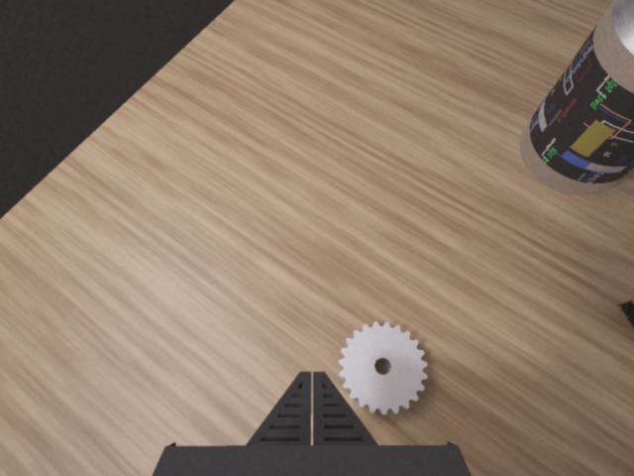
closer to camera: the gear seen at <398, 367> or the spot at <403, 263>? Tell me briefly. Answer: The nearer one is the gear seen at <398, 367>.
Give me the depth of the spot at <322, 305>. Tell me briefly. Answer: The depth is 8.9 in.
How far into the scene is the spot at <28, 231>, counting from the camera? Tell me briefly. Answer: It's roughly 10.0 in from the lens.
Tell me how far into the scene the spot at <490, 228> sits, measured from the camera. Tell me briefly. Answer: Roughly 9.4 in from the viewpoint.
